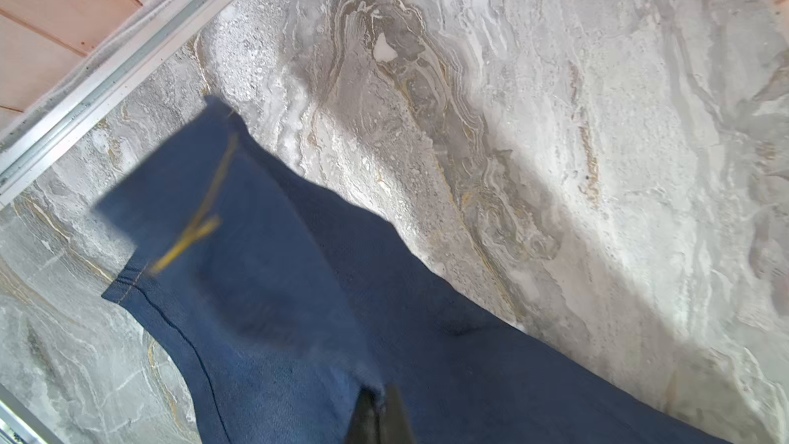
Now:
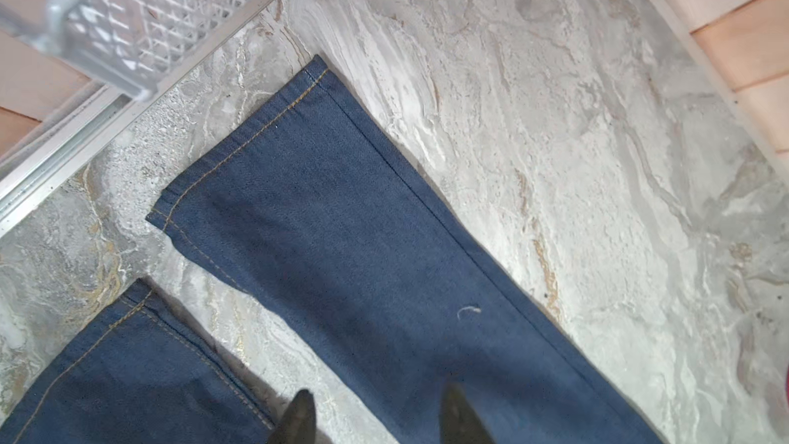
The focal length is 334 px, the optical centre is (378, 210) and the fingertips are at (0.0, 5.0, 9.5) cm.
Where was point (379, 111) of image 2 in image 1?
out of view
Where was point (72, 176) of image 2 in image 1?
[184, 45]
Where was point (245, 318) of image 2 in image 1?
[330, 179]
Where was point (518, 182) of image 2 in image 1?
[570, 73]
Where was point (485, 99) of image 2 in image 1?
out of view
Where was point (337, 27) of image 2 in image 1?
out of view
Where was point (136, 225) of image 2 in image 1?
[239, 92]
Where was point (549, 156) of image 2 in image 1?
[600, 51]
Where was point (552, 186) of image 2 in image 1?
[601, 79]
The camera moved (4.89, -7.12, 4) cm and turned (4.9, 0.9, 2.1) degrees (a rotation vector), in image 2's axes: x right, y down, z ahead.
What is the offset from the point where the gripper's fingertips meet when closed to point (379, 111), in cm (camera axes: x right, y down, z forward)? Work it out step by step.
Match in image 1: out of view, so can't triangulate
Estimated depth ≈ 25.0 cm
Right of the camera ≈ 0.1 cm
Down from the camera ≈ -7.0 cm
Offset = (right, down, depth) - fingertips = (0.1, -7.0, 25.0) - (0.0, 5.0, 9.5) = (0.1, -12.0, 15.5) cm
If I closed now, would that point be between the fingertips? no
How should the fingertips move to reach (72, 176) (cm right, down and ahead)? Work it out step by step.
Match in image 1: (184, 45)
Lens distortion: small
With the camera's turn undone = (184, 45) rotated by (-4.9, -0.9, -2.1) degrees = (179, 85)
Shift in x = 179 - 72 = 107 px
Pixels from centre = 179 - 378 = -199 px
Depth = (focal length · move right - pixels from centre · move ahead) / shift = (334 · 4.89 - (-199) · 4) / 107 = (1633.26 - (-796)) / 107 = 2429.26 / 107 = 22.7 cm
Right of the camera = (x - centre x) · depth / focal length = (72 - 378) · 22.7 / 334 = -20.8 cm
Down from the camera = (y - centre y) · depth / focal length = (176 - 210) · 22.7 / 334 = -2.3 cm
Offset = (right, down, depth) - fingertips = (-20.8, -2.3, 22.7) - (0.0, 5.0, 9.5) = (-20.8, -7.3, 13.2) cm
If I closed now, would that point be between the fingertips? no
